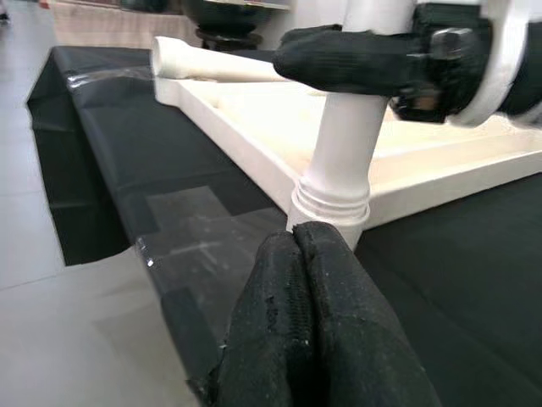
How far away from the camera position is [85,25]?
1197 mm

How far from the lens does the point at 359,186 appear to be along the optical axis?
0.707 feet

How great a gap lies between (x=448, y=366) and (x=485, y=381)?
0.73 inches

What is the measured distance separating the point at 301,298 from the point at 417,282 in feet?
0.631

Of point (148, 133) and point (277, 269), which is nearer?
point (277, 269)

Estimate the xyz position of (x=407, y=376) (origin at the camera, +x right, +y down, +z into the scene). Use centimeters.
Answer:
(2.1, 2.8, 5.5)

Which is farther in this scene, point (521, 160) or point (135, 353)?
point (135, 353)

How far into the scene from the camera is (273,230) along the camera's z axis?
259 millimetres

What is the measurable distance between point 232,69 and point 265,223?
271 millimetres

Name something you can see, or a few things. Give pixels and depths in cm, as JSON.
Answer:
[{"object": "socket", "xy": [330, 204], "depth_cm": 21.7}]

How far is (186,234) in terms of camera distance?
242 mm

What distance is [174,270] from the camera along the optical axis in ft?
0.700

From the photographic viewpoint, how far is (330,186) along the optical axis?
0.701 ft

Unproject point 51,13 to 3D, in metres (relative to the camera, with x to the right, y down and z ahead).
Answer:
(-0.766, -0.644, 1.163)

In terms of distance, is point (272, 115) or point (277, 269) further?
point (272, 115)

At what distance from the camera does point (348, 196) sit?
0.704 ft

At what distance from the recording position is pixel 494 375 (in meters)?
0.180

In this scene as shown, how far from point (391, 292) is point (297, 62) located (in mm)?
152
